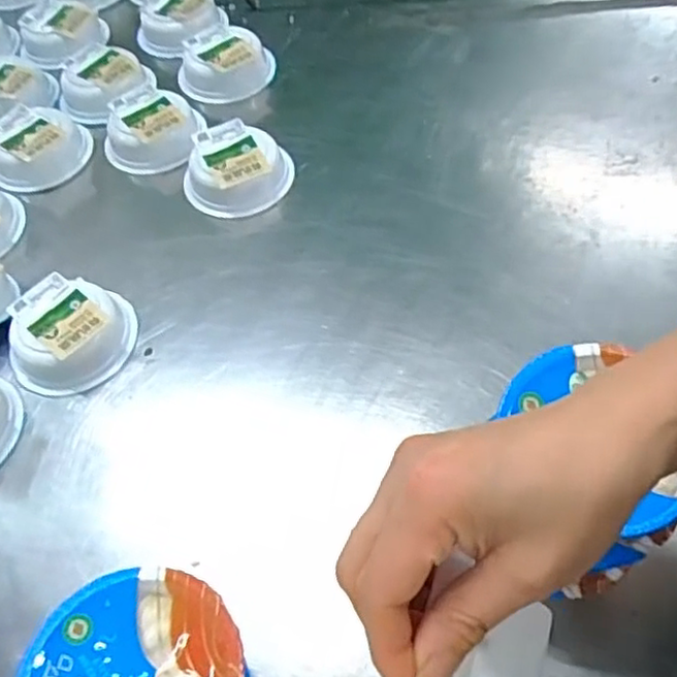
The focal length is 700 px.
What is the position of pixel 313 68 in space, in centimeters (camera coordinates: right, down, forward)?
(-3.0, -31.7, 82.2)

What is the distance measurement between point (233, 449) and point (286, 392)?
0.06m

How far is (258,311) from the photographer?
0.64 m

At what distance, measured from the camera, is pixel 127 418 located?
1.937 feet

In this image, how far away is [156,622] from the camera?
0.38 meters

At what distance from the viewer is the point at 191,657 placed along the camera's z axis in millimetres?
364

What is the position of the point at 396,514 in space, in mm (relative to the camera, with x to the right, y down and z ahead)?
(20, 60, 240)

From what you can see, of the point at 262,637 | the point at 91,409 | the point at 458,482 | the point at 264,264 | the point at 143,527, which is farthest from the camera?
the point at 264,264

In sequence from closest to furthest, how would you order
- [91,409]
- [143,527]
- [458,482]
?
1. [458,482]
2. [143,527]
3. [91,409]

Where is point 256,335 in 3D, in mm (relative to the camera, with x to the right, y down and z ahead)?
(-73, -2, 623)

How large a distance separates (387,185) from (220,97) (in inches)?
9.37

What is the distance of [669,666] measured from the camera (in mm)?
449

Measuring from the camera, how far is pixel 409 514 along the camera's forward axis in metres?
0.24

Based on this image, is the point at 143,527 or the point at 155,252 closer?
the point at 143,527

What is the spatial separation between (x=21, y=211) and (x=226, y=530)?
41.4 centimetres

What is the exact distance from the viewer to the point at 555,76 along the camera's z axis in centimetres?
76.9

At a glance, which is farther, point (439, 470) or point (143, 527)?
point (143, 527)

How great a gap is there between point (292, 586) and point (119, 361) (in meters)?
0.25

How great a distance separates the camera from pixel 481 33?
0.81 metres

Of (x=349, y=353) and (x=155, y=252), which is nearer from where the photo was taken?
(x=349, y=353)

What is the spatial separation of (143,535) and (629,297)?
0.45 metres

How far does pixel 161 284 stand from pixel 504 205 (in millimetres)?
338

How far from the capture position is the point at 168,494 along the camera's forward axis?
0.55 m
